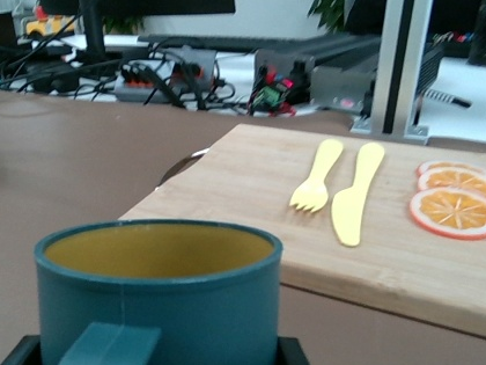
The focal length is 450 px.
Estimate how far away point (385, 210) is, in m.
0.324
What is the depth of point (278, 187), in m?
0.366
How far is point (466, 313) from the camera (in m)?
0.234
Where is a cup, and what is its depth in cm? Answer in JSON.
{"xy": [157, 309], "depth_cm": 11.0}
